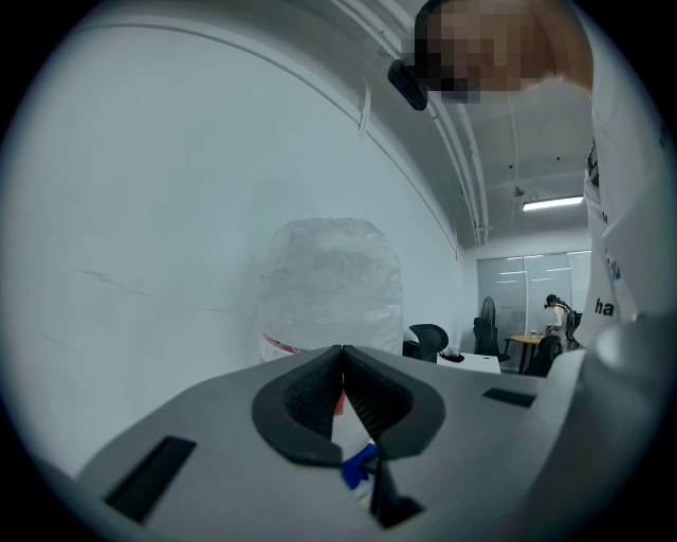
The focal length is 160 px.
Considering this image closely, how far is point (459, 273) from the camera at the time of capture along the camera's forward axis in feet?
7.415

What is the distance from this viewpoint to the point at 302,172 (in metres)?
0.420

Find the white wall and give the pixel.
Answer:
(158, 233)

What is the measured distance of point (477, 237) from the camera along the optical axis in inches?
102.26

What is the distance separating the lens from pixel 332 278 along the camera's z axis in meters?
0.184

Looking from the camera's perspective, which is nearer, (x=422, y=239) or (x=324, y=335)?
(x=324, y=335)

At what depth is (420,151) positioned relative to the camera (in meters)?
1.347

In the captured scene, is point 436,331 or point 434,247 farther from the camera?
point 434,247

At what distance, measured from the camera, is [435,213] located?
4.636ft

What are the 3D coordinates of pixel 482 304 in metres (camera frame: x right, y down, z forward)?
(3.040, 0.760, 2.676)

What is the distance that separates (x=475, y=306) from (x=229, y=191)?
3982 millimetres

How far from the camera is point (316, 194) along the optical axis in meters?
0.451

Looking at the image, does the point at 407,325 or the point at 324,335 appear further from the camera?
the point at 407,325

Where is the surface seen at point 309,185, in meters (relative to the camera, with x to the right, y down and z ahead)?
(-0.089, -0.244, 0.434)

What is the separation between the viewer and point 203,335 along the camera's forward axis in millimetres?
238

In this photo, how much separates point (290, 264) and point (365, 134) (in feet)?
2.895

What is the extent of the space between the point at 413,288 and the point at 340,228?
2.630 feet

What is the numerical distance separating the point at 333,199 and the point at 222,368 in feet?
1.777
